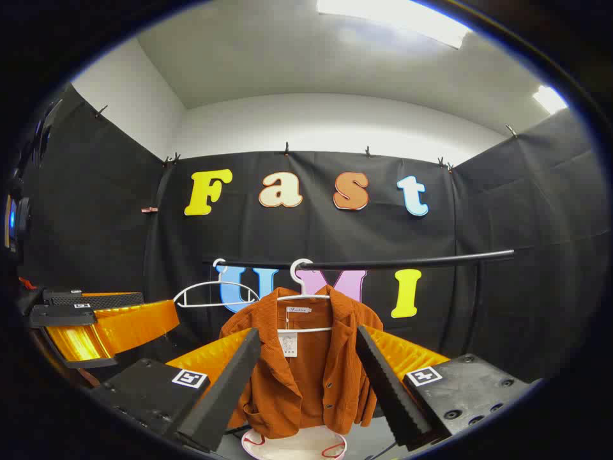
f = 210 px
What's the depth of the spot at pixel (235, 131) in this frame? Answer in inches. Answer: around 60.0 inches
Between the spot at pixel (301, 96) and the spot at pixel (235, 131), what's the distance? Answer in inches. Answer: around 32.0 inches
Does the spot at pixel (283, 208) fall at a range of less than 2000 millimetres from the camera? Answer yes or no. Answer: yes
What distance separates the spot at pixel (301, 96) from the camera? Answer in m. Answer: around 1.667 metres
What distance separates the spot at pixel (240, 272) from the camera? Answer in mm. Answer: around 936 millimetres
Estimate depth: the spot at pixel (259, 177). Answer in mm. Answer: around 1077 millimetres
